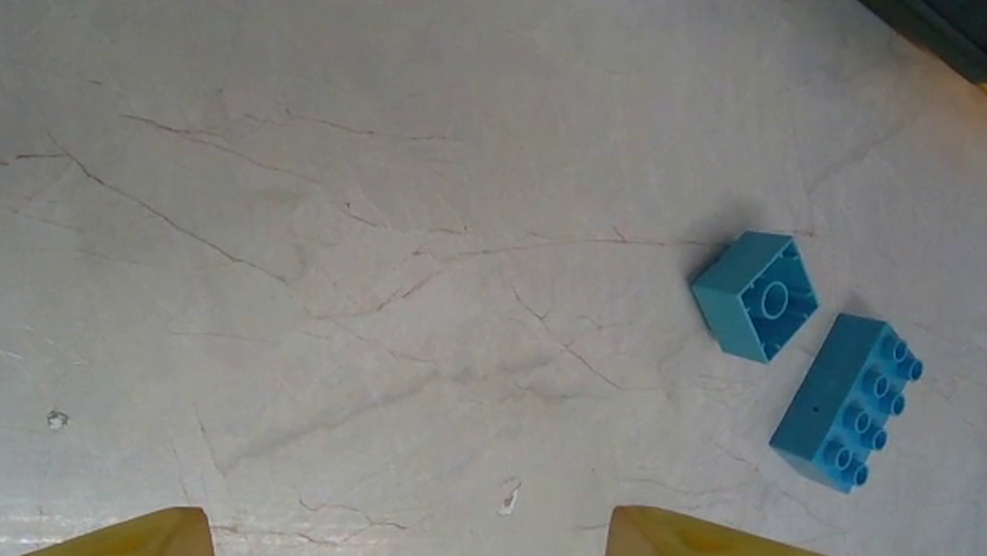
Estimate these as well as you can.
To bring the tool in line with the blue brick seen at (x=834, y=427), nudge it right.
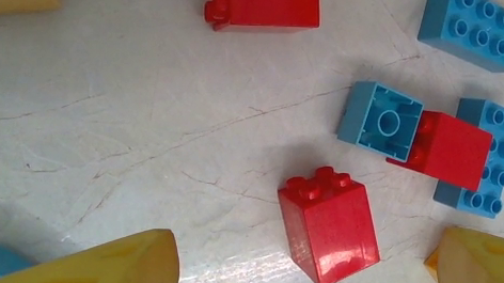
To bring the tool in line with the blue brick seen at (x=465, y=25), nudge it right.
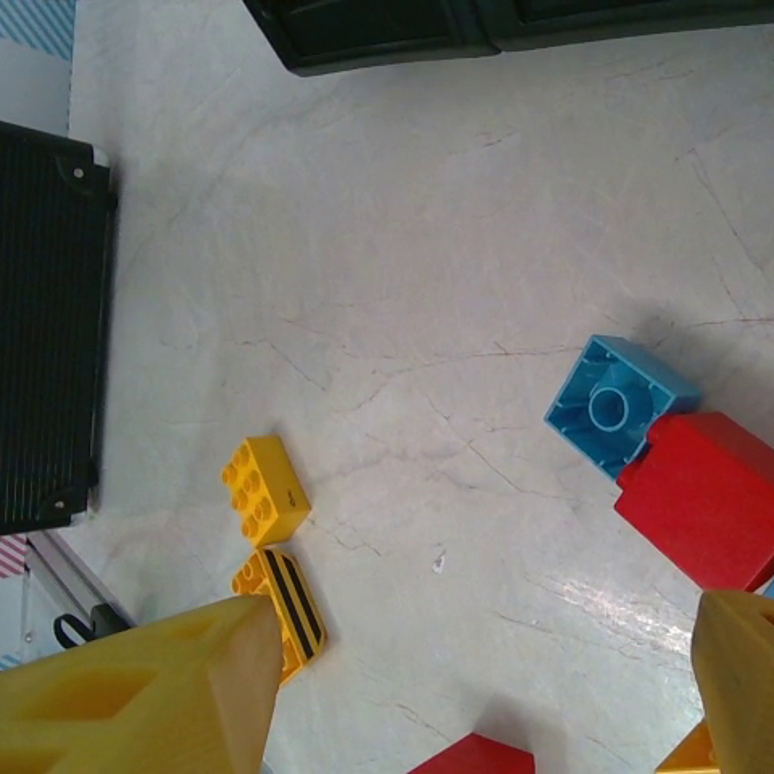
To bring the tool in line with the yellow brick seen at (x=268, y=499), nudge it left.
